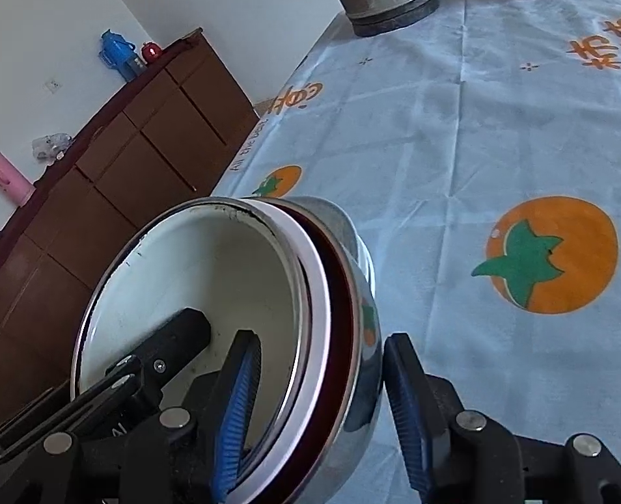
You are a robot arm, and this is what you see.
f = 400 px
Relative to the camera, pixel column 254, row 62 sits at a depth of 7.6 feet.
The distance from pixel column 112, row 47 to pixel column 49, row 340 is 5.8 feet.
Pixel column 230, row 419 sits 0.3 feet from the camera.
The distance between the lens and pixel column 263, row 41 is 7.1 feet.
